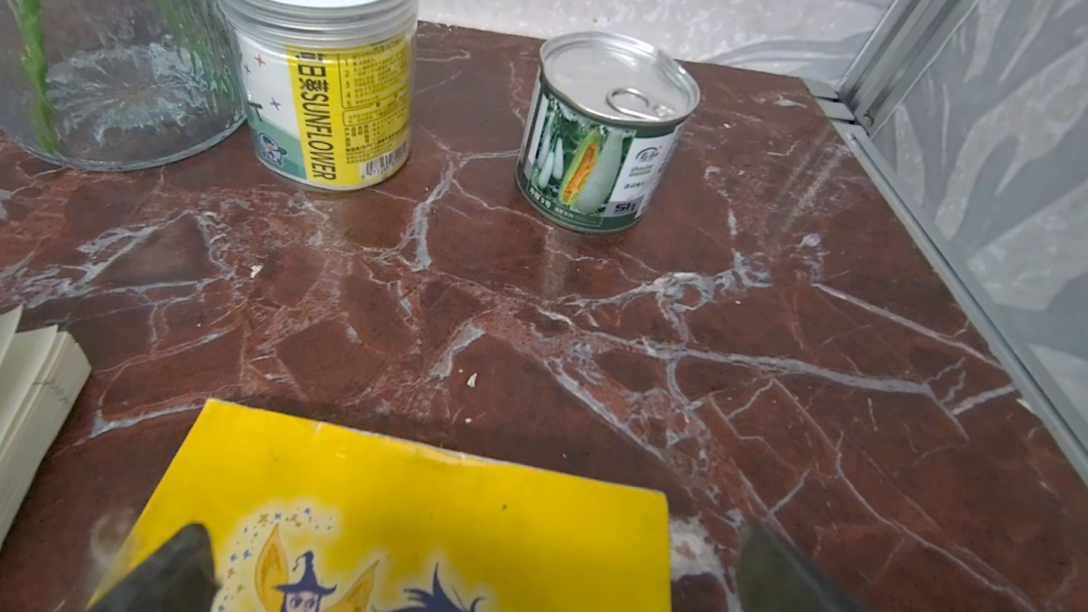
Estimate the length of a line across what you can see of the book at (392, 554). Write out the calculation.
Actual size ≈ 15.3 cm
Edge pixels: (118, 554), (669, 554)
Size in the image = 669 - 118 = 551 px
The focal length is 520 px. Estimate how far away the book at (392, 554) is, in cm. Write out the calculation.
Distance = focal length × actual size / size in the image = 520 × 15.3 / 551 = 14.4 cm
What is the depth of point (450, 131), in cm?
30.7
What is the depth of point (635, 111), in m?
0.234
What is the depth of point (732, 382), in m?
0.216
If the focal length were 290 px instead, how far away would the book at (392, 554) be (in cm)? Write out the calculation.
Distance = focal length × actual size / size in the image = 290 × 15.3 / 551 = 8.1 cm
